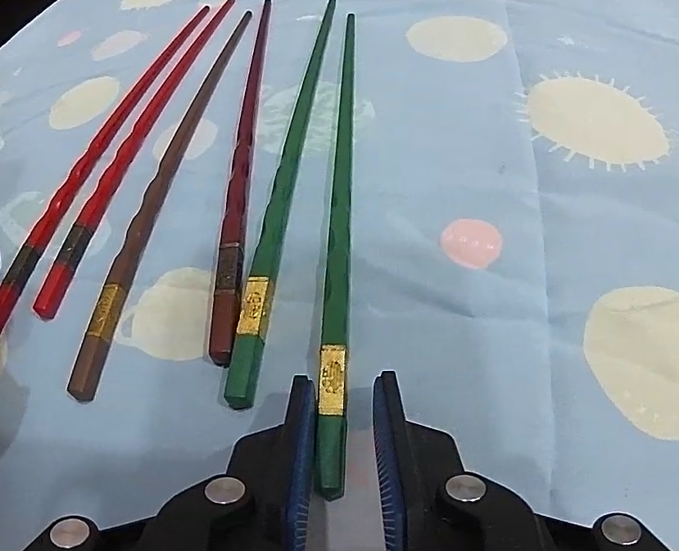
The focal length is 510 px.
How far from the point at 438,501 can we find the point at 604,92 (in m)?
0.20

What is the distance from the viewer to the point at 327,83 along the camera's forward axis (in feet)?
0.71

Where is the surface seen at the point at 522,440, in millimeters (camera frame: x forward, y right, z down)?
(117, 46, 41)

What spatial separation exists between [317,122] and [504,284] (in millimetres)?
104

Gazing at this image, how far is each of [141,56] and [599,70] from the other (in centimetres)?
24.9

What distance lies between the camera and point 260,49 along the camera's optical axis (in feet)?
0.79

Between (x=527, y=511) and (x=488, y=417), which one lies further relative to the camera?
(x=488, y=417)

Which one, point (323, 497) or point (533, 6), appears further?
point (533, 6)

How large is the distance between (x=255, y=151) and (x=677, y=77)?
0.686 ft

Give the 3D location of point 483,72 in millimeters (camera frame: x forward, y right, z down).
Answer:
(210, 65, -91)

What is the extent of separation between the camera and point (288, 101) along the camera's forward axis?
0.697 feet

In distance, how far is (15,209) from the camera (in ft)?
0.65

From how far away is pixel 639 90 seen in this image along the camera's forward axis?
194 mm

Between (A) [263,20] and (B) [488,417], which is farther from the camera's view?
(A) [263,20]

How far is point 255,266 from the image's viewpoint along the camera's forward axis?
155 millimetres

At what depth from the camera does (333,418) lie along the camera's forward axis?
12.6 centimetres

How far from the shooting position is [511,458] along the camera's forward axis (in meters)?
0.12

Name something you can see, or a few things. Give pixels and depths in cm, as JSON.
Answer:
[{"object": "pale blue tablecloth", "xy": [629, 250], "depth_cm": 14.6}]
